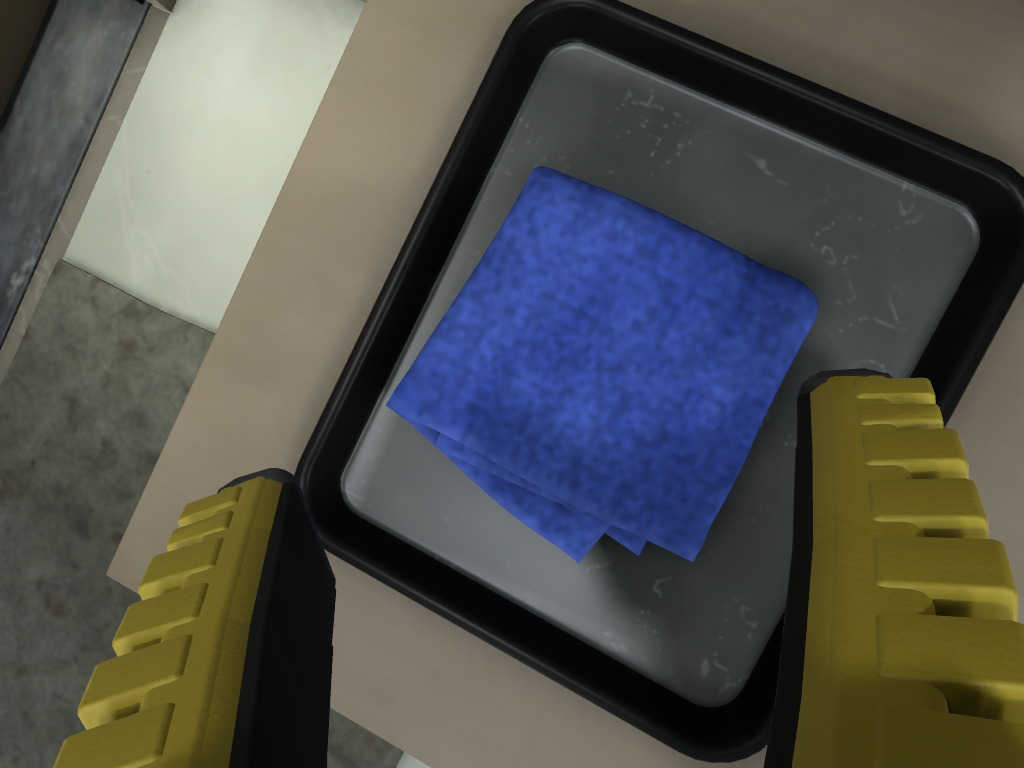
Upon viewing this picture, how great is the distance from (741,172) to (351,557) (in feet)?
0.691

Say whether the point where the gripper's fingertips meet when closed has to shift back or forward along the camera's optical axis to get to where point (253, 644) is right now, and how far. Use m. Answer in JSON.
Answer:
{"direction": "back", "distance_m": 0.041}

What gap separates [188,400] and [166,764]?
10.87 inches

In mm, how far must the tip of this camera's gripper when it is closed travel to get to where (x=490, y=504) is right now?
172

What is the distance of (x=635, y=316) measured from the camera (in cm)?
28.1

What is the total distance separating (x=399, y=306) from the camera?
0.995 ft

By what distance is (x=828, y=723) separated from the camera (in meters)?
0.066

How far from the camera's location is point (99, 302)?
704 mm

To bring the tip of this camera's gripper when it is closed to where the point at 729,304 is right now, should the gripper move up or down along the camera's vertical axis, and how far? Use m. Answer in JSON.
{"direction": "up", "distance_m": 0.049}

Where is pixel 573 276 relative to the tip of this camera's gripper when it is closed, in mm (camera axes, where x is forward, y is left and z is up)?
(144, -16, 60)

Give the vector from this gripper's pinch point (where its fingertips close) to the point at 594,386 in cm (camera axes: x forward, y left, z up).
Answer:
(14.5, -2.4, 2.0)

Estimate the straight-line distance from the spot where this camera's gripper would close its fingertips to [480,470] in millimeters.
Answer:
160

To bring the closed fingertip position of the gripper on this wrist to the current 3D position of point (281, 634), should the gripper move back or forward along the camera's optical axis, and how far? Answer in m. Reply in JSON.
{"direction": "back", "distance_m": 0.033}

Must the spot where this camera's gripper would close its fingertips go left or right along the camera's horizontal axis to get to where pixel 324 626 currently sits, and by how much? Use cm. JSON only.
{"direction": "left", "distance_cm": 3.8}

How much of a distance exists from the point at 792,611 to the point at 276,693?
2.44 inches

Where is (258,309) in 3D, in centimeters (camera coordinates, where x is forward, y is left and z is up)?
(32.7, 10.8, 3.2)

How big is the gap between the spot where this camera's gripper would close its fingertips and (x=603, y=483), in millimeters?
146

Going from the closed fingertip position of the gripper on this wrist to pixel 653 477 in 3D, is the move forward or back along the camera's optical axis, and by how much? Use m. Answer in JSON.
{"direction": "forward", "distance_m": 0.140}

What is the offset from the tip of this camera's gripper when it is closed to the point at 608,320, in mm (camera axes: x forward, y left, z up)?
(144, -29, 44)

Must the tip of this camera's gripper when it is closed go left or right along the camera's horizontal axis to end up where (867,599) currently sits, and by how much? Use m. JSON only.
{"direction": "right", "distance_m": 0.029}
